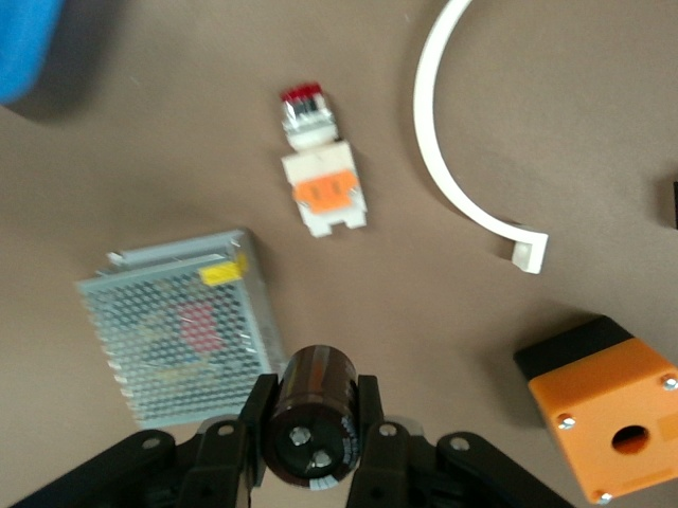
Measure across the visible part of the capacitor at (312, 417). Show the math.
Physical size ≈ 2.6 cm
Edge pixels: (271, 417), (355, 417)
Apparent size = 355 − 271 = 84 px
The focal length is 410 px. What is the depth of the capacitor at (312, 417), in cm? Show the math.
Distance from the camera = focal length × physical size ÷ apparent size = 410 × 2.6 ÷ 84 = 12.7 cm
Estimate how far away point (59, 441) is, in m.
0.328
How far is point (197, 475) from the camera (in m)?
0.091
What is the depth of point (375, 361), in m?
0.293
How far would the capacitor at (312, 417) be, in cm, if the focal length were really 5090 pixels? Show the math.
Distance from the camera = focal length × physical size ÷ apparent size = 5090 × 2.6 ÷ 84 = 157.5 cm
